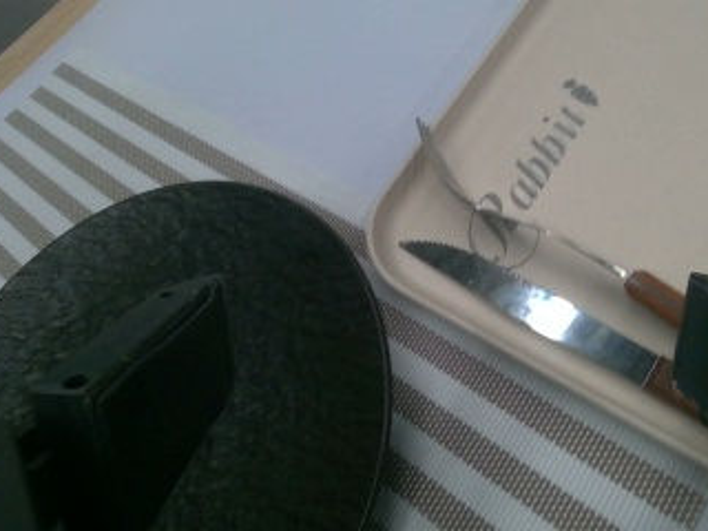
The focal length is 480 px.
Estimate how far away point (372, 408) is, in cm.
16.5
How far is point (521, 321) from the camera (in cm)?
18.4
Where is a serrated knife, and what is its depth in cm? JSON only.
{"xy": [532, 304], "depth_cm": 18.6}
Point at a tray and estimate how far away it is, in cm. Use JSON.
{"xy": [656, 125], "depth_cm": 20.8}
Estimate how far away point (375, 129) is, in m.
0.249
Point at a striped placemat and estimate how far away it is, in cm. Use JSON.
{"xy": [512, 459], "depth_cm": 16.7}
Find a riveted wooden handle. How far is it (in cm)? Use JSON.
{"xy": [649, 290], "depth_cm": 17.2}
